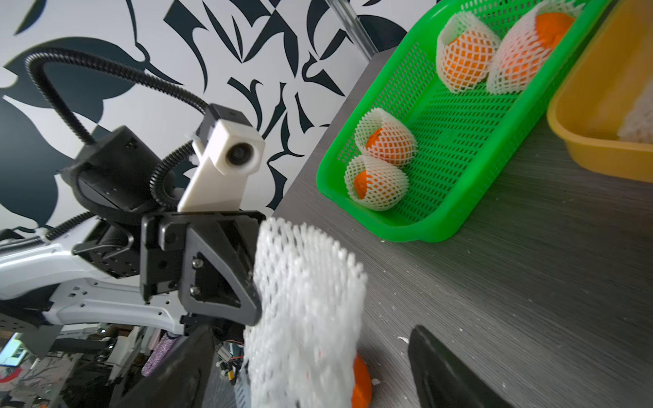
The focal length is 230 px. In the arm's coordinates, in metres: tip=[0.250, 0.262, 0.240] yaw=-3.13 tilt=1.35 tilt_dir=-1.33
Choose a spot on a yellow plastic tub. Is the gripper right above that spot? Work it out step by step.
Yellow plastic tub: pixel (583, 105)
Going straight down, the gripper lands at: (491, 402)
Offset right in the image ≈ 0.196 m
Offset up in the image ≈ 0.200 m
Image right, in the arm's axes = (cos(yaw), sin(yaw)) = (cos(-3.13), sin(-3.13)) = (-1.000, -0.012)
Image up, in the arm's axes = (-sin(yaw), cos(yaw)) = (0.012, -1.000)
Move = offset right × image right + offset up × image up = 0.196 × (-1.000, -0.012) + 0.200 × (0.012, -1.000) = (-0.194, -0.202) m
Target = tip + move = (0.250, 0.262) + (-0.194, -0.202) = (0.056, 0.060) m
Distance to move = √((-0.194)² + (-0.202)²) = 0.280 m
Lined up (within 0.02 m)? 0.280 ≥ 0.02, so no
